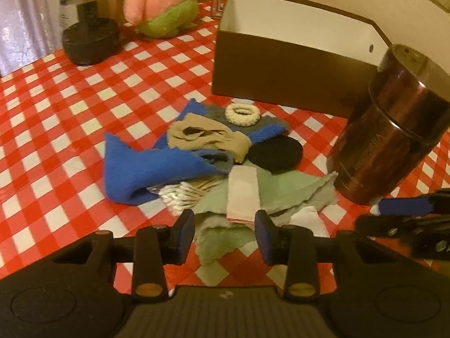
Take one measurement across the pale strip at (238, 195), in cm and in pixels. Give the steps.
Real size ≈ 3.0 cm
Edges: (227, 195), (259, 197)
Size in the image = √((259 - 227)² + (197 - 195)²) = 32 px
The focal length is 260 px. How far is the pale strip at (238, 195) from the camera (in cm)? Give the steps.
Distance from the camera = focal length · real size / size in the image = 260 · 3.0 / 32 = 24.4 cm
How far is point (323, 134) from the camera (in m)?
0.400
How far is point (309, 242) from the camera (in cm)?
8.9
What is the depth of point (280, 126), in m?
0.343
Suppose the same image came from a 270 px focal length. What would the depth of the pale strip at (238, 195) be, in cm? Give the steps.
Distance from the camera = focal length · real size / size in the image = 270 · 3.0 / 32 = 25.3 cm
